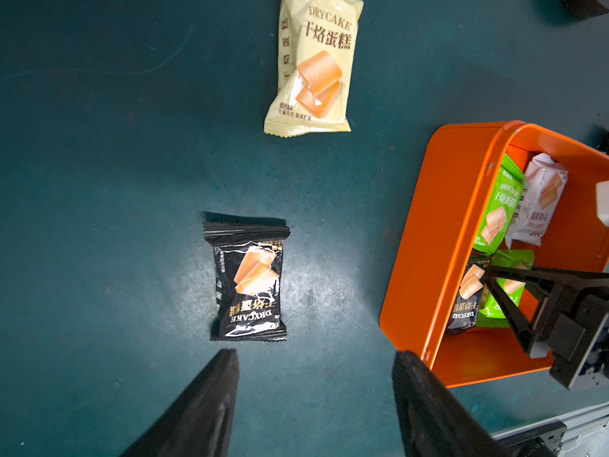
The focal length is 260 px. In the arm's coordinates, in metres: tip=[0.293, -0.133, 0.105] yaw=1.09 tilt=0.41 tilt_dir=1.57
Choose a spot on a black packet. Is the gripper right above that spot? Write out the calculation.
Black packet: pixel (248, 246)
Spot straight below the gripper: (274, 272)
Error right in the image: about -0.015 m
Error up in the image: about 0.018 m
Image right, in the arm's axes = (cos(yaw), sin(yaw)) = (cos(1.09), sin(1.09)) = (0.462, 0.887)
Image up, in the arm's axes = (-sin(yaw), cos(yaw)) = (-0.887, 0.462)
Move = error right * image right + error up * image up = -0.015 * (0.462, 0.887) + 0.018 * (-0.887, 0.462) = (-0.023, -0.005) m
New position = tip + move = (0.293, -0.133) + (-0.023, -0.005) = (0.270, -0.138) m
Distance to move = sqrt((-0.023)^2 + (-0.005)^2) = 0.024 m
Lined up (within 0.02 m)? 0.024 >= 0.02, so no
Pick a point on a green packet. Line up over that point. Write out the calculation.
Green packet: pixel (507, 187)
Spot straight below the gripper: (274, 272)
Error right in the image: about 0.204 m
Error up in the image: about 0.040 m
Image right, in the arm's axes = (cos(yaw), sin(yaw)) = (cos(1.09), sin(1.09)) = (0.462, 0.887)
Image up, in the arm's axes = (-sin(yaw), cos(yaw)) = (-0.887, 0.462)
Move = error right * image right + error up * image up = 0.204 * (0.462, 0.887) + 0.040 * (-0.887, 0.462) = (0.059, 0.199) m
New position = tip + move = (0.293, -0.133) + (0.059, 0.199) = (0.352, 0.066) m
Distance to move = sqrt(0.059^2 + 0.199^2) = 0.208 m
Lined up before the move (within 0.02 m)? 0.208 >= 0.02, so no
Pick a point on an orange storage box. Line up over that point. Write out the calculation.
Orange storage box: pixel (479, 356)
Spot straight below the gripper: (274, 272)
Error right in the image: about 0.181 m
Error up in the image: about -0.103 m
Image right, in the arm's axes = (cos(yaw), sin(yaw)) = (cos(1.09), sin(1.09)) = (0.462, 0.887)
Image up, in the arm's axes = (-sin(yaw), cos(yaw)) = (-0.887, 0.462)
Move = error right * image right + error up * image up = 0.181 * (0.462, 0.887) + (-0.103) * (-0.887, 0.462) = (0.175, 0.113) m
New position = tip + move = (0.293, -0.133) + (0.175, 0.113) = (0.468, -0.020) m
Distance to move = sqrt(0.175^2 + 0.113^2) = 0.208 m
Lined up before the move (within 0.02 m)? 0.208 >= 0.02, so no
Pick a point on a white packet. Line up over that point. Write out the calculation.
White packet: pixel (545, 173)
Spot straight below the gripper: (274, 272)
Error right in the image: about 0.245 m
Error up in the image: about 0.050 m
Image right, in the arm's axes = (cos(yaw), sin(yaw)) = (cos(1.09), sin(1.09)) = (0.462, 0.887)
Image up, in the arm's axes = (-sin(yaw), cos(yaw)) = (-0.887, 0.462)
Move = error right * image right + error up * image up = 0.245 * (0.462, 0.887) + 0.050 * (-0.887, 0.462) = (0.069, 0.240) m
New position = tip + move = (0.293, -0.133) + (0.069, 0.240) = (0.362, 0.107) m
Distance to move = sqrt(0.069^2 + 0.240^2) = 0.250 m
Lined up before the move (within 0.02 m)? 0.250 >= 0.02, so no
